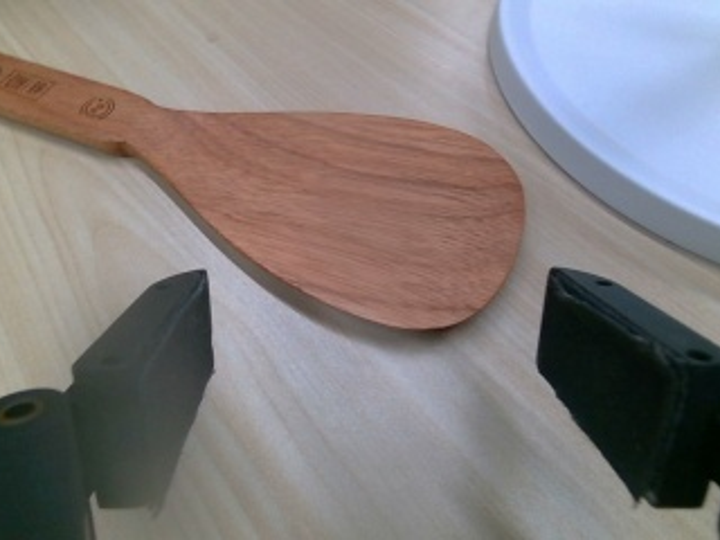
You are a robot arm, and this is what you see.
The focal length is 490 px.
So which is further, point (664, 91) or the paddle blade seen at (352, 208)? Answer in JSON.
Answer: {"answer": "point (664, 91)"}
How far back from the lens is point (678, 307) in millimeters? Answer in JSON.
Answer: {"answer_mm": 139}
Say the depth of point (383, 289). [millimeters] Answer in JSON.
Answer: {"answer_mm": 134}
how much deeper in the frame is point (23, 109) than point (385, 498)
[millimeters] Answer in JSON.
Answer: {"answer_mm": 55}
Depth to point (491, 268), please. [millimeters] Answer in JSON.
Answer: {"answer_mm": 139}
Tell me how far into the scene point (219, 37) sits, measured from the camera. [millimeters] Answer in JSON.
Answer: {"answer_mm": 201}
